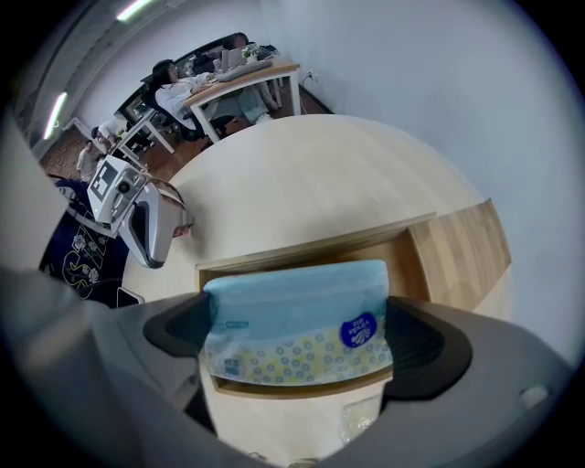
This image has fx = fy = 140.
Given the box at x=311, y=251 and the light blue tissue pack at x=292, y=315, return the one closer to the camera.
the light blue tissue pack
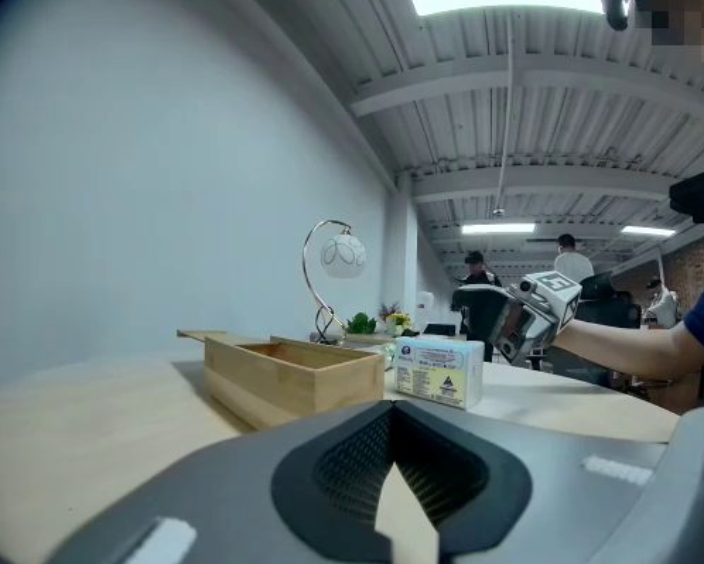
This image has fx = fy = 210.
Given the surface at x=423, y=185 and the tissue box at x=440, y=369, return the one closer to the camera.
the tissue box at x=440, y=369
